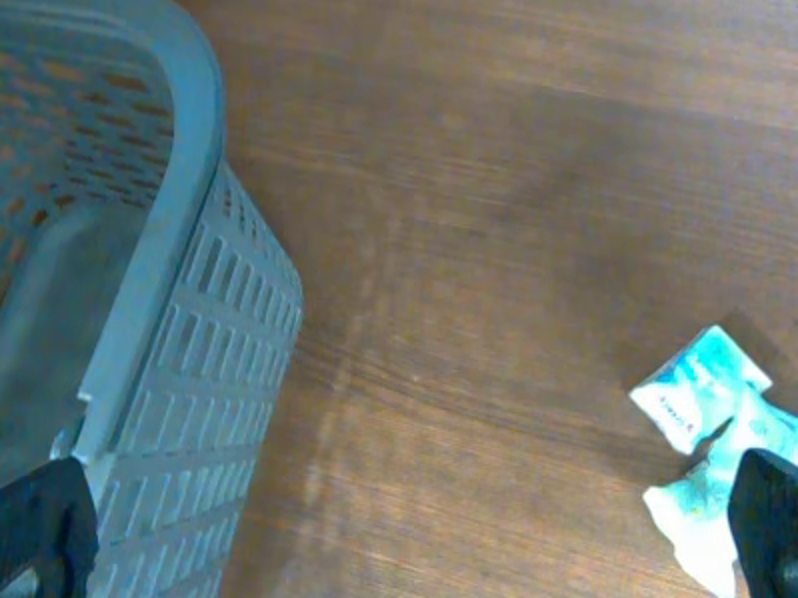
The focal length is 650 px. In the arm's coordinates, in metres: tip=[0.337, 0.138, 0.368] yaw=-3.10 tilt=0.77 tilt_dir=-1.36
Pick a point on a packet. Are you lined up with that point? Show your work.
Packet: pixel (687, 397)
Where the gripper would land, going straight down: (496, 469)
Error right in the picture ≈ 0.124 m
Error up in the picture ≈ 0.047 m
Picture right, in the arm's axes = (cos(yaw), sin(yaw)) = (cos(-3.10), sin(-3.10)) = (-0.999, -0.042)
Picture up, in the arm's axes = (-sin(yaw), cos(yaw)) = (0.042, -0.999)
Move = error right × picture right + error up × picture up = 0.124 × (-0.999, -0.042) + 0.047 × (0.042, -0.999) = (-0.122, -0.052) m
Target = tip + move = (0.337, 0.138) + (-0.122, -0.052) = (0.215, 0.086) m
Distance to move = √((-0.122)² + (-0.052)²) = 0.133 m
Lined up (within 0.02 m)? 0.133 ≥ 0.02, so no
